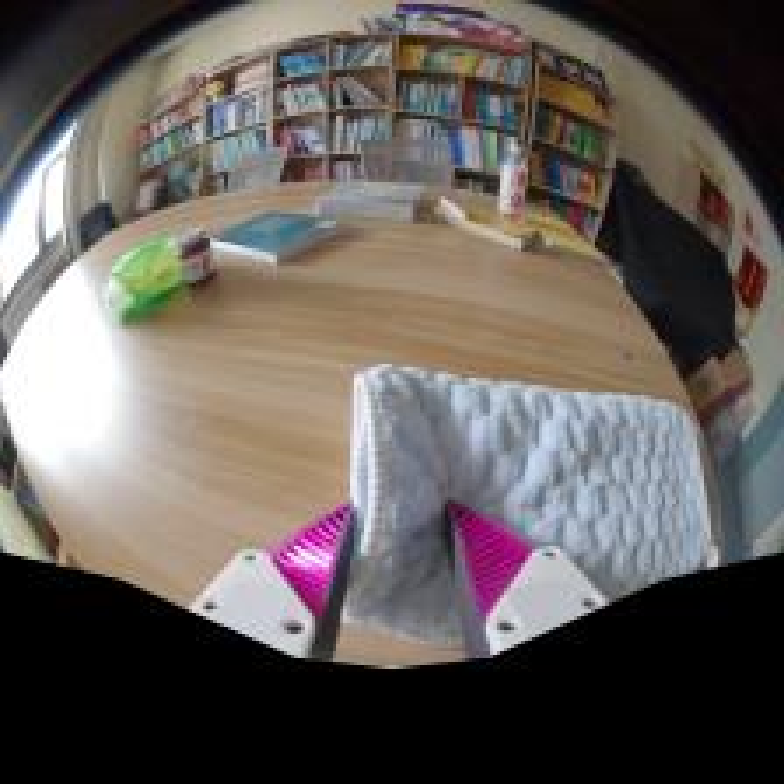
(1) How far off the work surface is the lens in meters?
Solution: around 0.204 meters
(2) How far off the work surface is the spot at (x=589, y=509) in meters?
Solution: around 0.035 meters
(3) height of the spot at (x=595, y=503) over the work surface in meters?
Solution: around 0.035 meters
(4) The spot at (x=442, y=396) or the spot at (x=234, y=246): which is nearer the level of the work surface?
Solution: the spot at (x=234, y=246)
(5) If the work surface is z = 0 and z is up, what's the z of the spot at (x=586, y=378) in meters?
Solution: around 0.000 meters
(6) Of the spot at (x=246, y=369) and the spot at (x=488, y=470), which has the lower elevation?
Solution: the spot at (x=246, y=369)
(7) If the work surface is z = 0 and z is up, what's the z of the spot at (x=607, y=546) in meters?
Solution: around 0.036 meters
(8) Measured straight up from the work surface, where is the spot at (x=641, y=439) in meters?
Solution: around 0.042 meters
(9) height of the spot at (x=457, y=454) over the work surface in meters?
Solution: around 0.042 meters
